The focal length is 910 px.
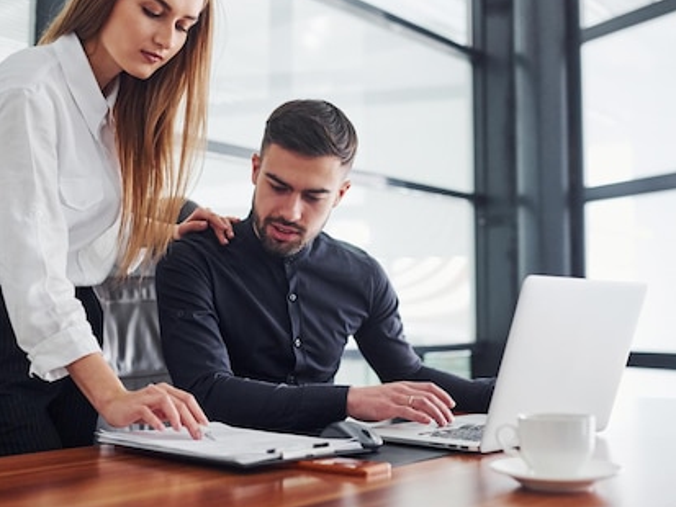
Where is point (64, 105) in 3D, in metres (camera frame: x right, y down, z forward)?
(-0.41, -0.22, 1.37)

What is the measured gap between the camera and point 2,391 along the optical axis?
54.1 inches

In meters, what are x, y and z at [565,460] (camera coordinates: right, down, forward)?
(0.25, 0.23, 1.01)

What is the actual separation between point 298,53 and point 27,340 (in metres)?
2.66

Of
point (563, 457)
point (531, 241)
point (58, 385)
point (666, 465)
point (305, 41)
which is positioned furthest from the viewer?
point (531, 241)

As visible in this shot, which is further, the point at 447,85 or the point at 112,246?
the point at 447,85

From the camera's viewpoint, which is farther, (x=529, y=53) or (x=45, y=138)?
(x=529, y=53)

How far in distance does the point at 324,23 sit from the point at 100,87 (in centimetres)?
243

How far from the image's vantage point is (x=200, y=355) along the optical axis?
164cm

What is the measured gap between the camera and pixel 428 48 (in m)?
4.46

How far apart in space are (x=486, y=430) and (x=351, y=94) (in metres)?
2.91

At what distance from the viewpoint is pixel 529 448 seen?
40.0 inches

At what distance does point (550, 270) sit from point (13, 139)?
345 cm

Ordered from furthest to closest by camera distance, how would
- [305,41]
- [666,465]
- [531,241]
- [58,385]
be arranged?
1. [531,241]
2. [305,41]
3. [58,385]
4. [666,465]

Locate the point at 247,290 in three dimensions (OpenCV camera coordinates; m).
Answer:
(-0.19, 0.08, 1.89)

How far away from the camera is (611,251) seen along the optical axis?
14.0 ft

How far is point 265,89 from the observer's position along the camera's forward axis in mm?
3493

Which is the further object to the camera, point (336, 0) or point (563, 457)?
point (336, 0)

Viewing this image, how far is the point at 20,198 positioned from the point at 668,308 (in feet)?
11.1

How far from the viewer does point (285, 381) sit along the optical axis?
191 centimetres

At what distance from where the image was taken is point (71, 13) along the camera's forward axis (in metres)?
1.52

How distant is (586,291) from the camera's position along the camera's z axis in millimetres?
1344

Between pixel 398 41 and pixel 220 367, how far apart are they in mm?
2926
